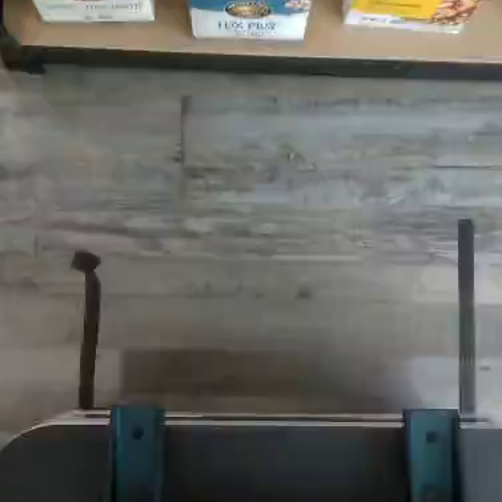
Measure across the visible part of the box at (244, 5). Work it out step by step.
Real span ≈ 12.5 cm
Endpoints: (189, 5), (312, 5)
Span in the image = 312 - 189 = 123 px
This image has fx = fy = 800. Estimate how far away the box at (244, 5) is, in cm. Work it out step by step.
Depth = focal length * real span / span in the image = 800 * 12.5 / 123 = 81.3 cm
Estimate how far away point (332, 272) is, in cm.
98.3
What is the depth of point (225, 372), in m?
0.986
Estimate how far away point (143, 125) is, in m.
0.993
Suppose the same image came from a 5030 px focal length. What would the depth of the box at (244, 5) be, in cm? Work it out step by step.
Depth = focal length * real span / span in the image = 5030 * 12.5 / 123 = 511.2 cm
